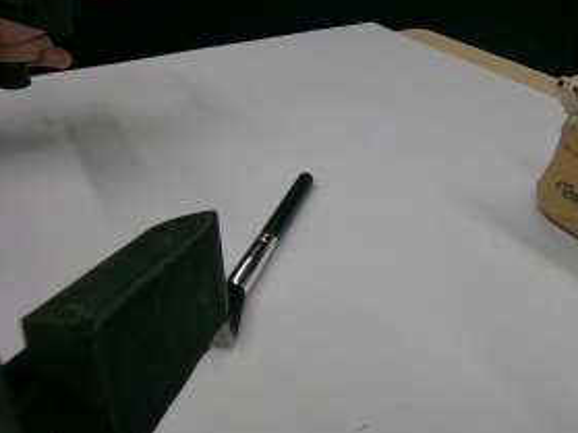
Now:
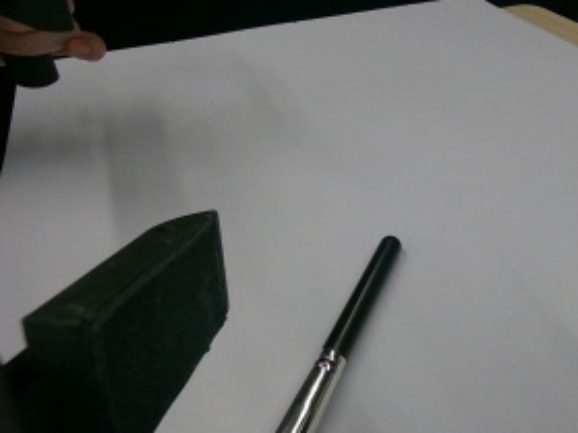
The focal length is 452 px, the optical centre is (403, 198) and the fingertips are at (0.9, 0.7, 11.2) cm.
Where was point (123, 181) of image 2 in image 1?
[91, 161]
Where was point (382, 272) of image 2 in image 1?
[299, 193]
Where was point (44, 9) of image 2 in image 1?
[54, 18]
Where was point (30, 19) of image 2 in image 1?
[43, 25]
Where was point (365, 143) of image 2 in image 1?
[285, 125]
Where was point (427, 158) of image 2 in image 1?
[333, 131]
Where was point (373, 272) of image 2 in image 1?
[293, 193]
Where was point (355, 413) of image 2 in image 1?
[286, 276]
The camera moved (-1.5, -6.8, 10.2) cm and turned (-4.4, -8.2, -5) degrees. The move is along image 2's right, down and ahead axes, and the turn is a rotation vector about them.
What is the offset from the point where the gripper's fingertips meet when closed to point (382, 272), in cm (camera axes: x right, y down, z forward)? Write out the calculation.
Same point in image 1: (299, 193)
Lens distortion: small
With the camera's turn undone = (299, 193) rotated by (4.4, 8.2, 5) degrees = (367, 153)
Disparity in y = 153 - 272 = -119 px
Pixels from centre = 153 - 198 = -45 px
Depth = (focal length × move down - pixels from centre × move ahead) / disparity = (452 × (-6.8) - (-45) × 10.2) / (-119) = (-3073.6 - (-459)) / (-119) = -2614.6 / (-119) = 22.0 cm
Right of the camera = (x - centre x) × depth / focal length = (382 - 403) × 22.0 / 452 = -1.0 cm
Down from the camera = (y - centre y) × depth / focal length = (272 - 198) × 22.0 / 452 = 3.6 cm
From the fingertips = (right, down, depth) - fingertips = (-1.0, 3.6, 22.0) - (0.9, 0.7, 11.2) = (-1.9, 2.9, 10.8) cm
Between the fingers? no
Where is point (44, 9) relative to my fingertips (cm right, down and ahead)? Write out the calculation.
Same point in image 1: (54, 18)
Lens distortion: small
With the camera's turn undone = (54, 18) rotated by (4.4, 8.2, 5) degrees = (155, -31)
Disparity in x = 155 - 44 = 111 px
Pixels from centre = 155 - 403 = -248 px
Depth = (focal length × move right - pixels from centre × move ahead) / disparity = (452 × (-1.5) - (-248) × 10.2) / 111 = (-678 - (-2529.6)) / 111 = 1851.6 / 111 = 16.7 cm
Right of the camera ≈ -13.4 cm
Down from the camera ≈ -7.1 cm
From the fingertips = (right, down, depth) - fingertips = (-13.4, -7.1, 16.7) - (0.9, 0.7, 11.2) = (-14.3, -7.8, 5.5) cm
Between the fingers? no
